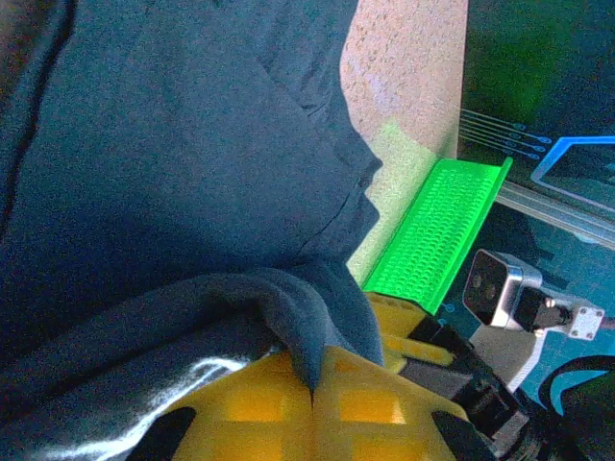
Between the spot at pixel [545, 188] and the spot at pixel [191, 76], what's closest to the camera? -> the spot at pixel [191, 76]
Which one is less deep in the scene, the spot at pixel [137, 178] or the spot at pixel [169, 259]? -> the spot at pixel [137, 178]
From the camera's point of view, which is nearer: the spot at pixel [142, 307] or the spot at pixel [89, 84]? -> the spot at pixel [89, 84]
